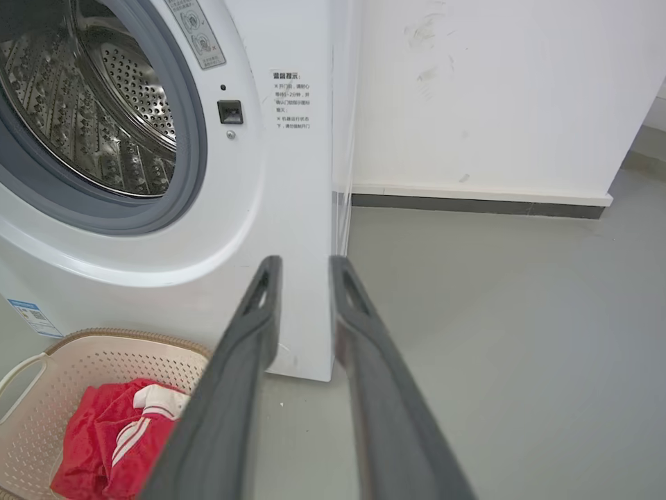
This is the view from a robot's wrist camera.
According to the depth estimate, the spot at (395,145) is ninety-one centimetres from the camera.
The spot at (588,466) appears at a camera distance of fifty-two centimetres.
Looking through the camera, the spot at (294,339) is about fifty-two centimetres away.
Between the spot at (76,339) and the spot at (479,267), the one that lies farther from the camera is the spot at (479,267).
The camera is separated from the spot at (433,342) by sixty-nine centimetres.
